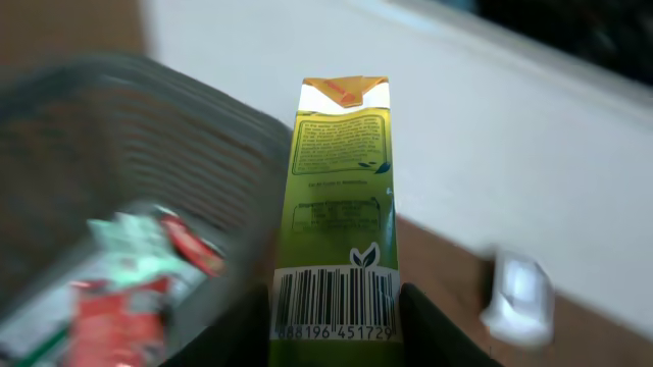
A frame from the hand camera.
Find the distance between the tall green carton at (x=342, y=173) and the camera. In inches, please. 3.8in
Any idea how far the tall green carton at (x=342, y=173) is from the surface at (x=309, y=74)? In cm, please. 49.3cm
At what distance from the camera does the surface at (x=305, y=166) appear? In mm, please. 102mm
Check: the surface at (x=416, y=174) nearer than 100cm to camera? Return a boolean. True
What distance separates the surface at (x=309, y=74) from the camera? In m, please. 0.555m
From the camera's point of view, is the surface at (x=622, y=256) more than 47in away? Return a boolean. False
